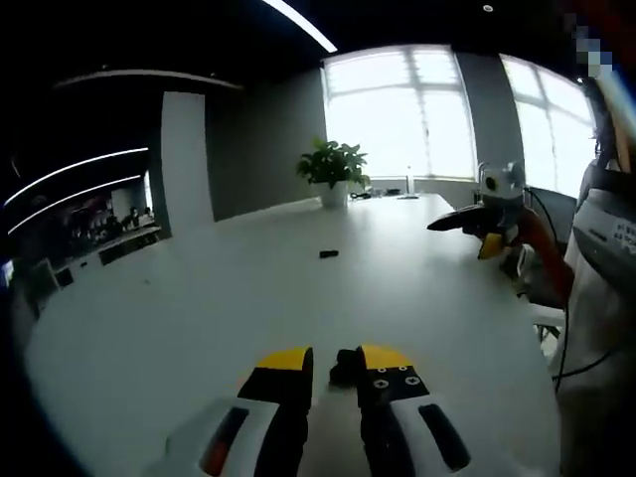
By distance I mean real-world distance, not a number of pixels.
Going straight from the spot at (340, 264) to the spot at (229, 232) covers 0.52 meters.
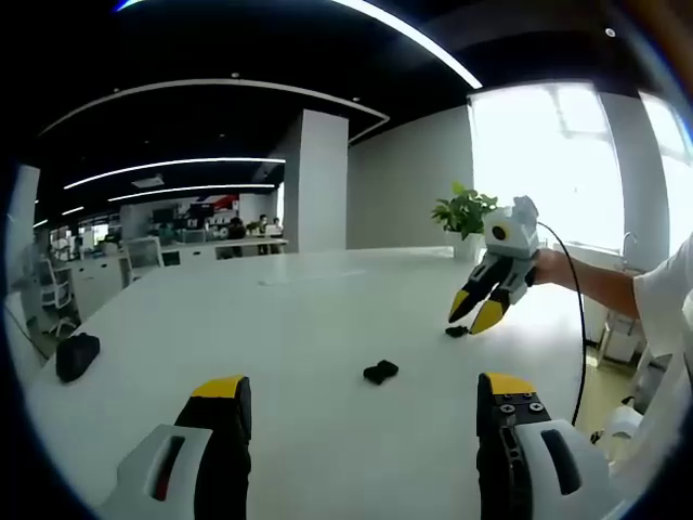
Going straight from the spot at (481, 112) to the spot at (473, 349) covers 3.04 meters.
